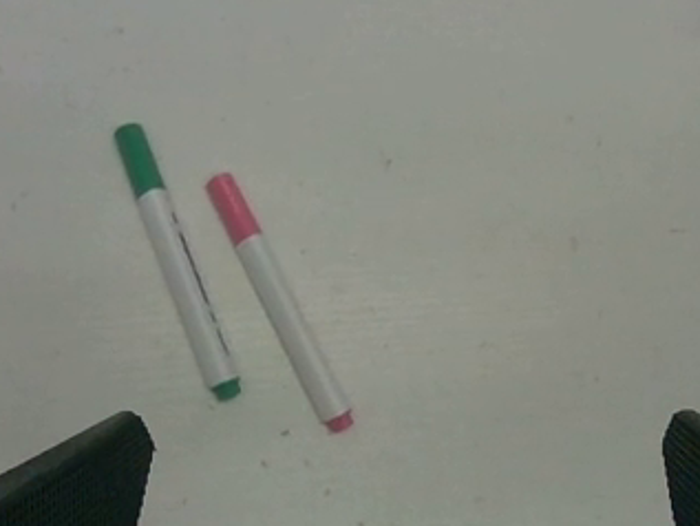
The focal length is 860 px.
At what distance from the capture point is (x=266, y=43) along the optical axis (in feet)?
1.35

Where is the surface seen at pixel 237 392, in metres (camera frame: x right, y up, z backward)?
(-0.047, -0.055, -0.371)

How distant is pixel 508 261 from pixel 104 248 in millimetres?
184

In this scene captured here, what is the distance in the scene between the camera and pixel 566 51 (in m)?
0.45

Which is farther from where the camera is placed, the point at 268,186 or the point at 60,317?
the point at 268,186

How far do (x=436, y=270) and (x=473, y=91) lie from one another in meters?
0.09

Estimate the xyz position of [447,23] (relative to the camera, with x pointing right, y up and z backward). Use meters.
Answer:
(0.049, 0.118, -0.435)

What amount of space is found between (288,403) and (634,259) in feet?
0.63

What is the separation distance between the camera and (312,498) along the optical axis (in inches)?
14.57

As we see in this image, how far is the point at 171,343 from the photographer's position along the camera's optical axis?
0.37 meters

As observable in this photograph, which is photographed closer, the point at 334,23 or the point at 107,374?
the point at 107,374

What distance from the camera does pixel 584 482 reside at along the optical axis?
39.9 centimetres

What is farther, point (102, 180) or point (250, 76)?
point (250, 76)

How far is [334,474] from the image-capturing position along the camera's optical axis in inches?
14.74

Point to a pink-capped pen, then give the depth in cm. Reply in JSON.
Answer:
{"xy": [277, 301], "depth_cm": 37.9}

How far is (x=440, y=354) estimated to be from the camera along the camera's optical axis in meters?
0.40

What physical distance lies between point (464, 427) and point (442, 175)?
12.1cm

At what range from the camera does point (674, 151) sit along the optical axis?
0.45 meters
